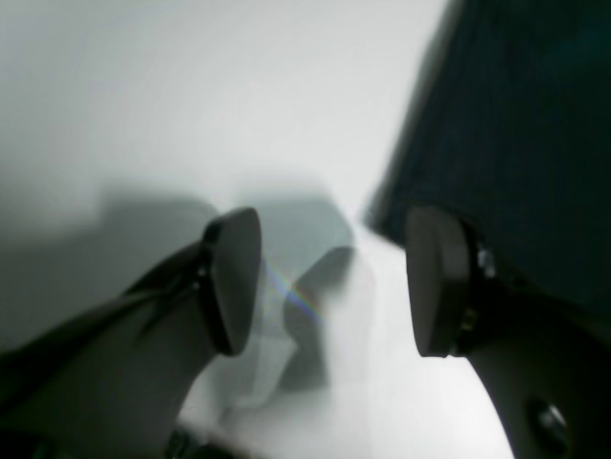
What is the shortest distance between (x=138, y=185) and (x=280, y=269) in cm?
6.8

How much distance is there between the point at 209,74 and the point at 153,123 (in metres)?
0.03

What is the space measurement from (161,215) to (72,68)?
8.2cm

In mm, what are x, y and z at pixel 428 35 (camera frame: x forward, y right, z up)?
(176, 65, 102)

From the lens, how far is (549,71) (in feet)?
0.57

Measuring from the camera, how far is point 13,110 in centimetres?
15.7

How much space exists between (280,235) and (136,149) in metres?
0.07

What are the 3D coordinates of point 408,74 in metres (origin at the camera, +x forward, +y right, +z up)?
(0.169, 0.052, 0.077)

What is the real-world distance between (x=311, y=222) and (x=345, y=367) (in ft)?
0.19

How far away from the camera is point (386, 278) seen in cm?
14.1

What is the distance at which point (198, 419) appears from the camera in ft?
0.41

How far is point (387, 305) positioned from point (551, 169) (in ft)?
0.36

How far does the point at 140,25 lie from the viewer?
6.77 inches

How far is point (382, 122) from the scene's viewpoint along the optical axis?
162mm

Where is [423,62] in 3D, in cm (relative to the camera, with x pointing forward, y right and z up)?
(17.2, 6.0, 8.5)

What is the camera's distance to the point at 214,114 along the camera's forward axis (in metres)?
0.16

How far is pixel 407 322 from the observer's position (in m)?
0.14

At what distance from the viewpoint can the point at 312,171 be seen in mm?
153
